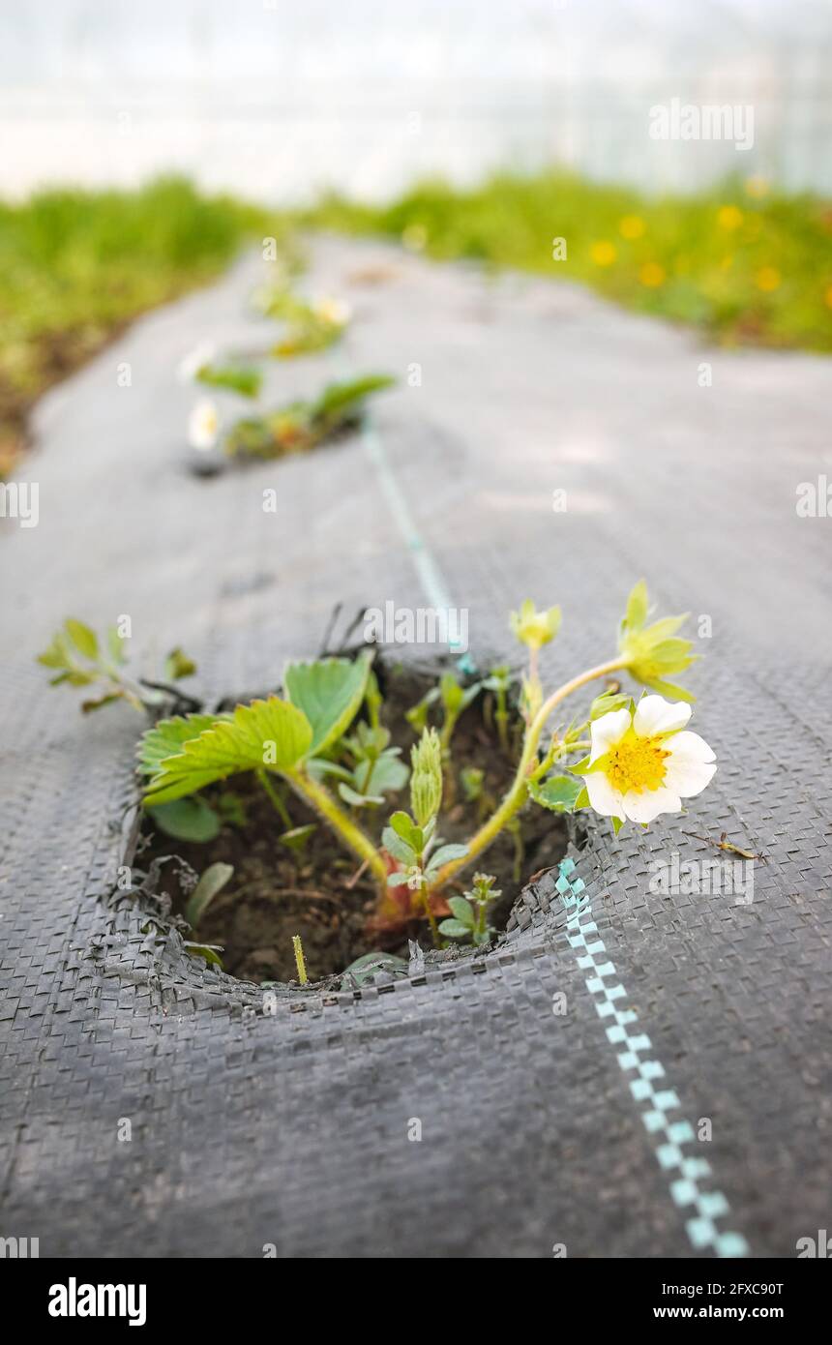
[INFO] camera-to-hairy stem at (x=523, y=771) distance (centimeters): 27
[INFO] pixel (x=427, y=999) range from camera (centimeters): 24
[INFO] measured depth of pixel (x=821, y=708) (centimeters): 30
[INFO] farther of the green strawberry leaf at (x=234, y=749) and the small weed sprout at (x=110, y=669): small weed sprout
